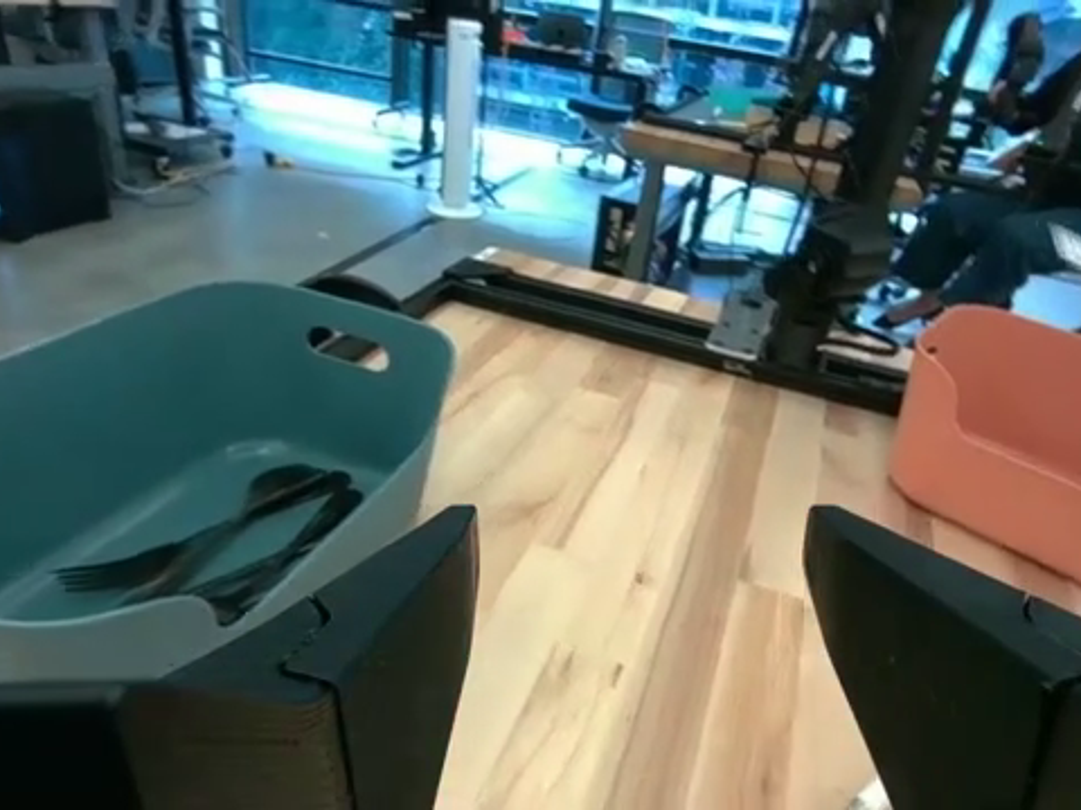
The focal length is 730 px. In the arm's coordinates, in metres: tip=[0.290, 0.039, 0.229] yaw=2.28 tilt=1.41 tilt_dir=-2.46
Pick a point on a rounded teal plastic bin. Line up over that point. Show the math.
Rounded teal plastic bin: pixel (82, 448)
Spot straight below the gripper: below the image
Gap right in the image ≈ -0.256 m
Gap up in the image ≈ 0.249 m
Image right, in the arm's axes = (cos(yaw), sin(yaw)) = (cos(2.28), sin(2.28)) = (-0.651, 0.759)
Image up, in the arm's axes = (-sin(yaw), cos(yaw)) = (-0.759, -0.651)
Move = gap right × image right + gap up × image up = -0.256 × (-0.651, 0.759) + 0.249 × (-0.759, -0.651) = (-0.022, -0.356) m
Target = tip + move = (0.290, 0.039) + (-0.022, -0.356) = (0.268, -0.317) m
Distance to move = √((-0.022)² + (-0.356)²) = 0.357 m
Lined up before moving (within 0.02 m)? 0.357 ≥ 0.02, so no
